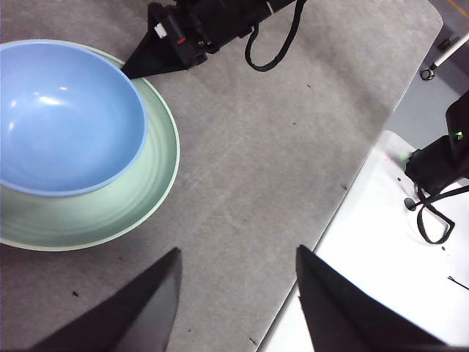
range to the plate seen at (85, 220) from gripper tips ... 0.21 m.
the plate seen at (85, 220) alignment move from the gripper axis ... Left by 0.13 m, down by 0.07 m.
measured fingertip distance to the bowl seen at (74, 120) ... 0.25 m.
